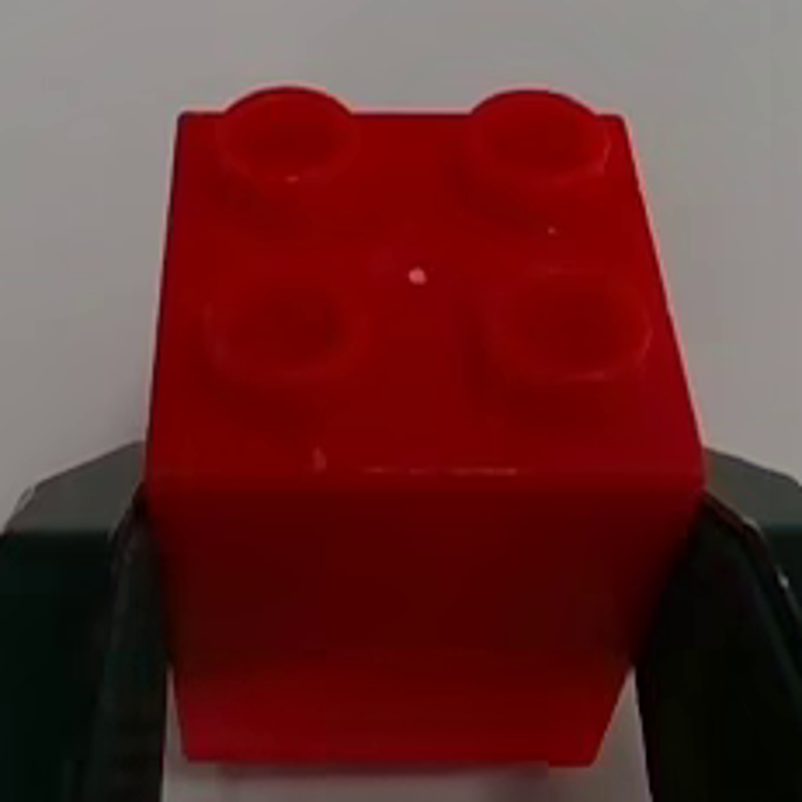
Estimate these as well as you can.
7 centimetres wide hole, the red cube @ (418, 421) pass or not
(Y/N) Y
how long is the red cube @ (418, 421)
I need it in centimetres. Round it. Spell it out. Five centimetres
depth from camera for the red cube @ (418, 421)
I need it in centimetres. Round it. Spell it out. Eight centimetres
